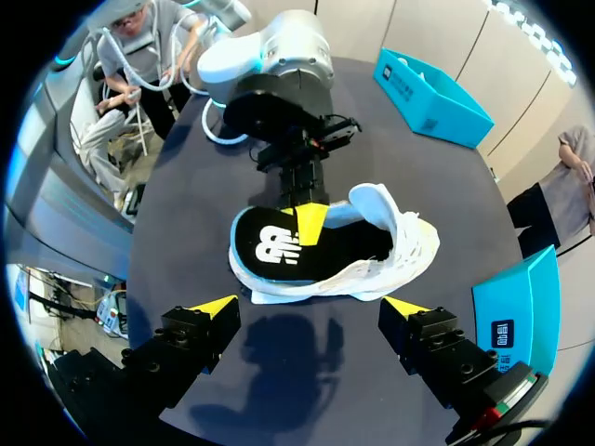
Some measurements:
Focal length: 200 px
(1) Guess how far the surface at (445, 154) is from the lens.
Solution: Its depth is about 413 mm.
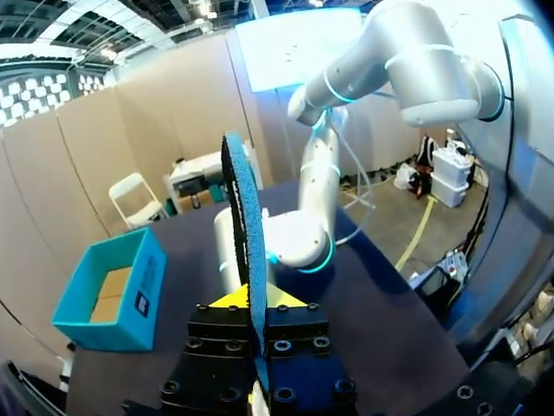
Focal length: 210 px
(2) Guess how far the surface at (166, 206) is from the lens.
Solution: Its depth is about 2210 mm.
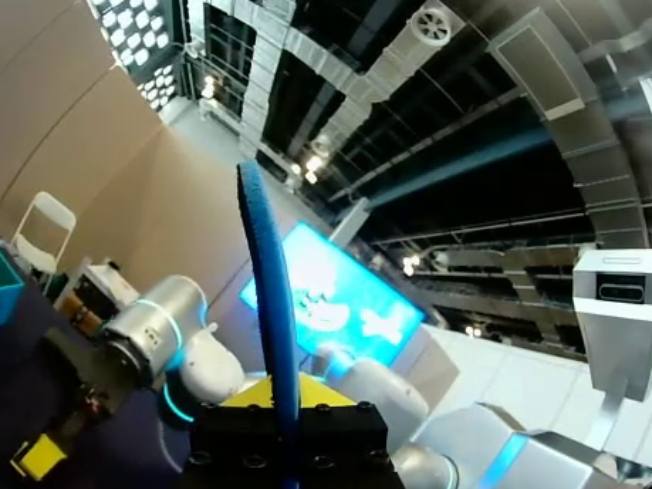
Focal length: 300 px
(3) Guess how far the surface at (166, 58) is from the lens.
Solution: Its depth is about 5189 mm.
